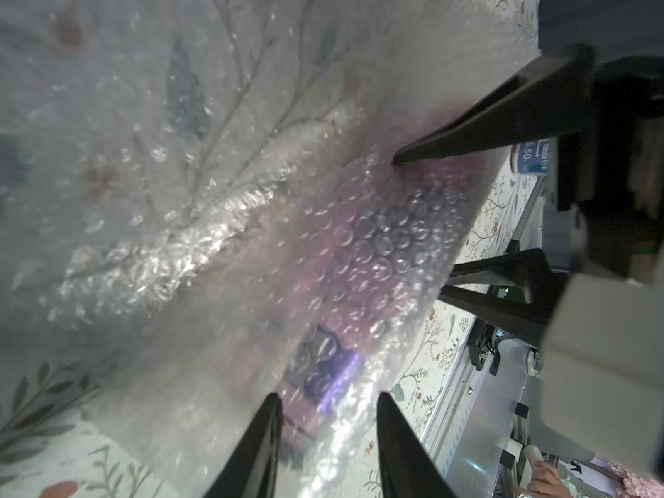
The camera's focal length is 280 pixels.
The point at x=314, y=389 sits 0.097 meters from the camera.
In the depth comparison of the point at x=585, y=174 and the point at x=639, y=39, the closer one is the point at x=585, y=174.
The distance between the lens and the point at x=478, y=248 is 0.338 meters.
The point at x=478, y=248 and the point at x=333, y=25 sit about 0.285 meters from each other.
